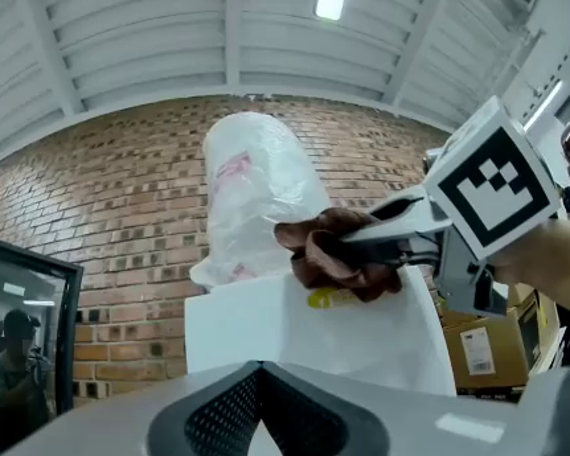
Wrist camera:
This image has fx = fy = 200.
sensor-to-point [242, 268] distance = 26.1cm.
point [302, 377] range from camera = 7.5cm.
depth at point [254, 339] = 15.5cm.
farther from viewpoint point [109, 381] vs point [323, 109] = Point [323, 109].
